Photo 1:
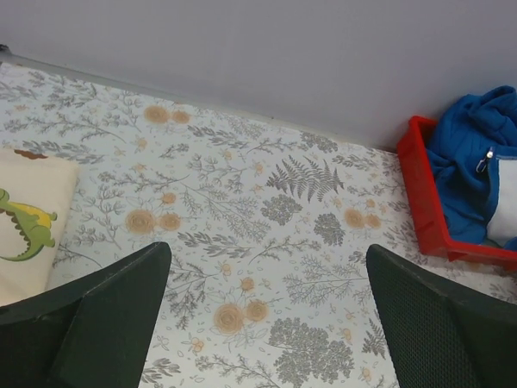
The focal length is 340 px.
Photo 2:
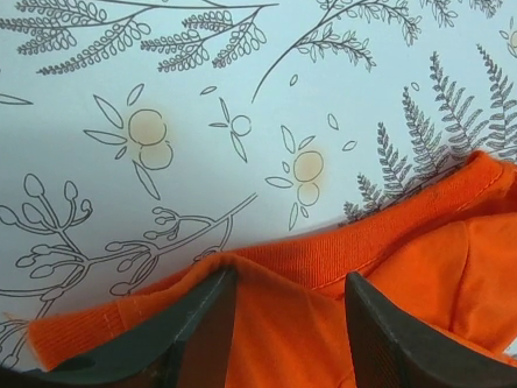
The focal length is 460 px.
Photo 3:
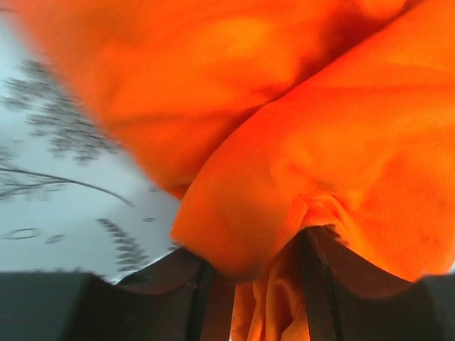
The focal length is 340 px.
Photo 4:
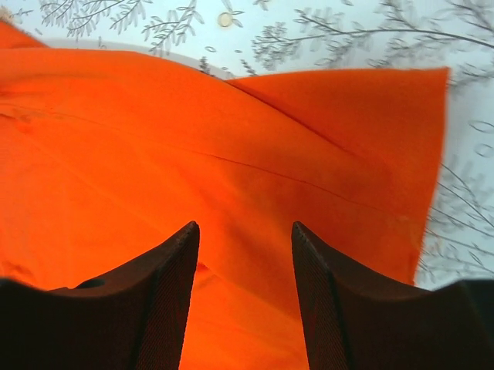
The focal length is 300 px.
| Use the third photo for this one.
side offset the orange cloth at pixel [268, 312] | 0.001m to the right |
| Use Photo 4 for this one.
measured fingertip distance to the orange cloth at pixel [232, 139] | 0.059m |
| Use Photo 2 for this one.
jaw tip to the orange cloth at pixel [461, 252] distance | 0.088m |
